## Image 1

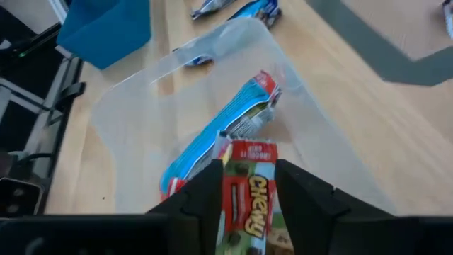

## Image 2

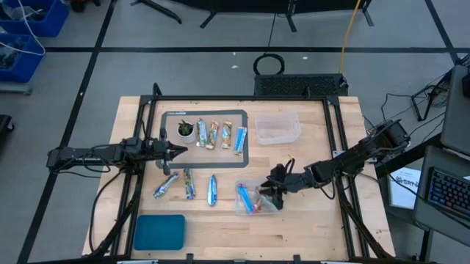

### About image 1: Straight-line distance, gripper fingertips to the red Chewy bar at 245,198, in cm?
Around 1.4cm

